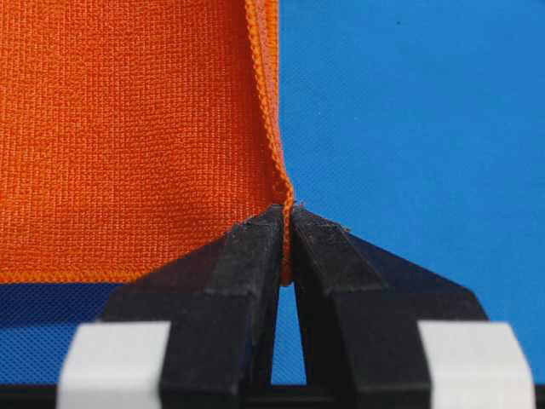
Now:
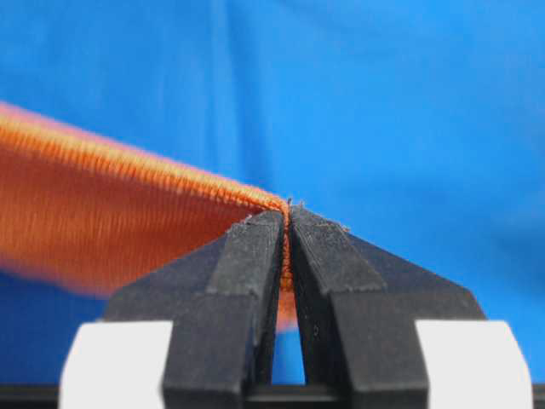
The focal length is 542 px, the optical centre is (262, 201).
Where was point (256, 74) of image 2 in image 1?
out of view
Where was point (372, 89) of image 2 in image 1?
out of view
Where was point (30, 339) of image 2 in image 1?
out of view
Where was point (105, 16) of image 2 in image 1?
out of view
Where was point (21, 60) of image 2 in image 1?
out of view
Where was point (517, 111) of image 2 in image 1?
out of view
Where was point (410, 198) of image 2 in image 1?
out of view
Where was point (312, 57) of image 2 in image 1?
out of view
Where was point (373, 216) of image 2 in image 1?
out of view
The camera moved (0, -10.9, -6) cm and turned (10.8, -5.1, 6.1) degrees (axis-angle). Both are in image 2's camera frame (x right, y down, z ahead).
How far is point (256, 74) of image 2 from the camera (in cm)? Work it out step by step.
In image 1: out of view, so can't triangulate
Depth by eye ~ 34.9 cm
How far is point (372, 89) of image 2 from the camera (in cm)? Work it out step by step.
In image 1: out of view, so can't triangulate
Depth by eye ~ 35.4 cm
